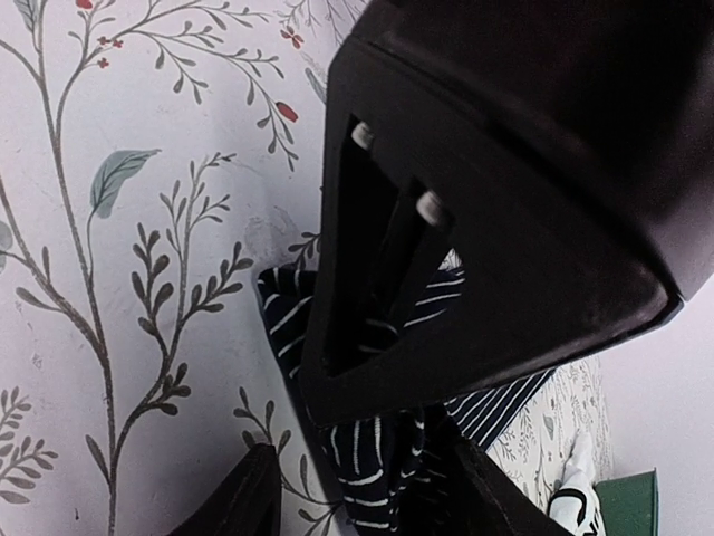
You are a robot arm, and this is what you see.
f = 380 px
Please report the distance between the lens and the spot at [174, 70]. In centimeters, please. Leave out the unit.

11

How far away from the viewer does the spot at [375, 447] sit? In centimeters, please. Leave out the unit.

8

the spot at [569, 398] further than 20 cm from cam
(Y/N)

Y

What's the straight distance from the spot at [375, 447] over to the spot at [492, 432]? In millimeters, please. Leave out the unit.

133

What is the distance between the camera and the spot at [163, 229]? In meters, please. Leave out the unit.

0.09

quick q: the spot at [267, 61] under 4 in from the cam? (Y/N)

N

